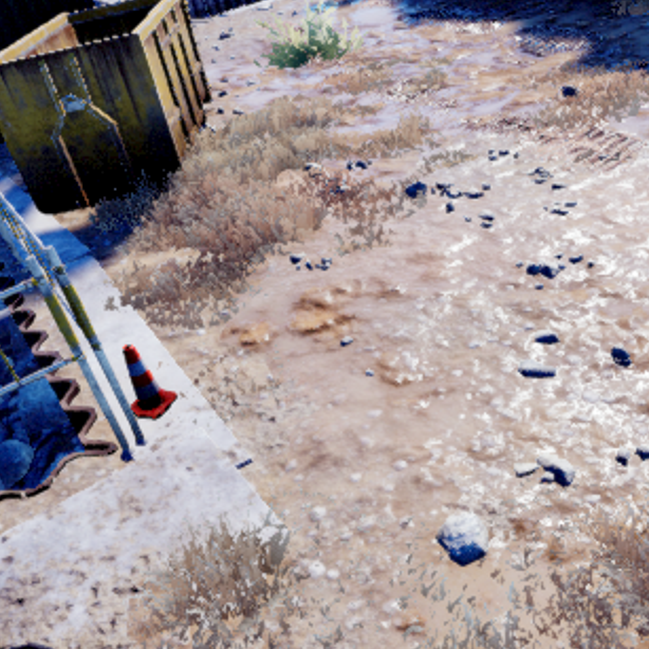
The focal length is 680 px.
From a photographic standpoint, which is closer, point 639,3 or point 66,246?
point 66,246

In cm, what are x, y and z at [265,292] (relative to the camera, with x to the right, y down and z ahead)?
(-49, -23, 567)

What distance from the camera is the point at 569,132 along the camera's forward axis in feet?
24.9

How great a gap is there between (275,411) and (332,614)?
168 cm

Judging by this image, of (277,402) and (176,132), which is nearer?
(277,402)

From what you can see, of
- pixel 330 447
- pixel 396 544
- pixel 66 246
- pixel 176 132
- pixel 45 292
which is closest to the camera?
pixel 396 544

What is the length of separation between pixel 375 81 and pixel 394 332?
7.01 meters

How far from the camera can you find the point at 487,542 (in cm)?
307

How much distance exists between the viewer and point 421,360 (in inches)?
179

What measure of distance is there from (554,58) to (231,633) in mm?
9878

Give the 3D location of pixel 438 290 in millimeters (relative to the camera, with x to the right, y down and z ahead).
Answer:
(879, -232, 5246)

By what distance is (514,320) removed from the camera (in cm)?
474

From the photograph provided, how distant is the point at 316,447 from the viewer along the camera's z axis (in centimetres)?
399

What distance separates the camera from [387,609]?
2891mm

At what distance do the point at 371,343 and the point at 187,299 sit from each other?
1.92 meters

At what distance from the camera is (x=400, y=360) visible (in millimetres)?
4587

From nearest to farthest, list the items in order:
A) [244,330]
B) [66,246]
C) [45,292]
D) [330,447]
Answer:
[45,292]
[330,447]
[244,330]
[66,246]

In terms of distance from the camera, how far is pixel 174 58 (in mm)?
9292

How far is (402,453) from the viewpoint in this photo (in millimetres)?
3761

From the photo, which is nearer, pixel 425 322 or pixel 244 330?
pixel 425 322

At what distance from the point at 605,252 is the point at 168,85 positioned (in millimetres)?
5827

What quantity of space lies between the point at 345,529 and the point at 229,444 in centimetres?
109

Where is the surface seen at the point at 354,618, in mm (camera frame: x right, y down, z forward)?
(134, 1322, 2898)
